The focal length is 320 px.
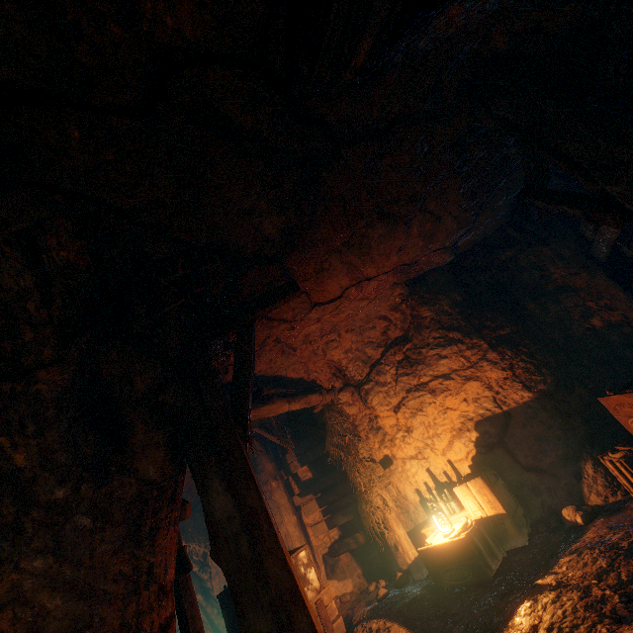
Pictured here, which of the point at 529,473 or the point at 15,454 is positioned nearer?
the point at 15,454

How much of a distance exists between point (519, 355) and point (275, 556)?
17.0 ft

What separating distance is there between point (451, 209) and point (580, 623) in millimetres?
4792

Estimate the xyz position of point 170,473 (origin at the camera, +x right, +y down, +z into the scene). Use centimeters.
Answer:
(-139, 149, 301)

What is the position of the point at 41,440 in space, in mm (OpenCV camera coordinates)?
(-2053, 925, 2359)

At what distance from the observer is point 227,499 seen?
8.98 ft

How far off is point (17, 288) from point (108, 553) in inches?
81.6

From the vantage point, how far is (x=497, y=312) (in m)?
6.07

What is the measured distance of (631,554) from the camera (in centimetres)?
330

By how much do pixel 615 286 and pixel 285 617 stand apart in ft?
19.9

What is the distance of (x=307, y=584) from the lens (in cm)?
521

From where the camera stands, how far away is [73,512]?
7.66 ft

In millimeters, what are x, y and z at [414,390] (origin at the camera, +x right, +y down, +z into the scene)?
(2111, 1581, 6789)

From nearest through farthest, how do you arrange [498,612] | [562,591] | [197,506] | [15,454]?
[15,454]
[562,591]
[498,612]
[197,506]

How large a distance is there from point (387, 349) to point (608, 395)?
3.71m

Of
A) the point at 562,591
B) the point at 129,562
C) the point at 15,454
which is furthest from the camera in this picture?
the point at 562,591

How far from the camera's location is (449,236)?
5.46 metres

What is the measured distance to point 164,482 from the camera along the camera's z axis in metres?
2.94

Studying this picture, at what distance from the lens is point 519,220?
576 cm

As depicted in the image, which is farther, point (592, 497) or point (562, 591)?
point (592, 497)

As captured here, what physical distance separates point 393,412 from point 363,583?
12.7 ft

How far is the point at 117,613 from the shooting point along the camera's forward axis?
2.25m

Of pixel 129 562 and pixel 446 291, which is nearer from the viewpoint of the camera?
pixel 129 562
